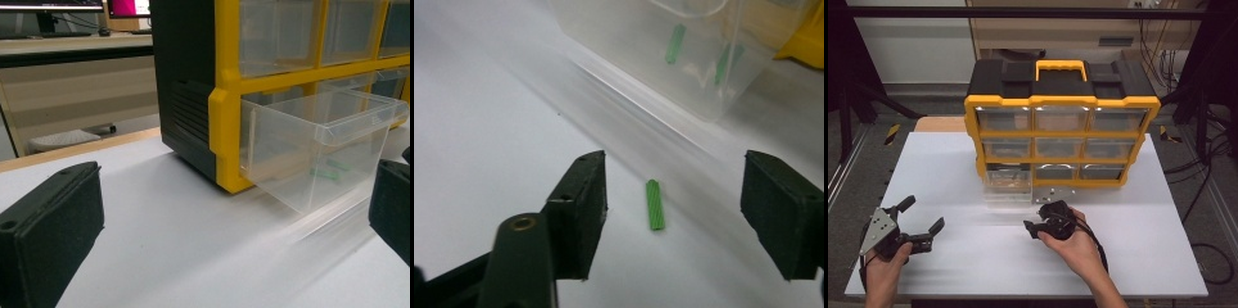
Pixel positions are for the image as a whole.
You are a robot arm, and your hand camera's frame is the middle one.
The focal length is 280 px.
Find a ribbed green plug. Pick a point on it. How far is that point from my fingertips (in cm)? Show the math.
Where the fingertips would meet: pixel (673, 169), depth ≈ 11.2 cm
Ribbed green plug: pixel (654, 206), depth ≈ 13.7 cm
Ahead = object depth − fingertip depth = 13.7 − 11.2 = 2.5 cm
Right of the fingertips ≈ -0.7 cm
Down from the fingertips ≈ 1.9 cm
Distance = √(ahead² + right² + down²) = √(2.5² + (-0.7)² + 1.9²) = 3.2 cm
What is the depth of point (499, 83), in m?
0.192
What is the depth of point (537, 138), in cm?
16.6
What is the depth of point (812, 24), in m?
0.147
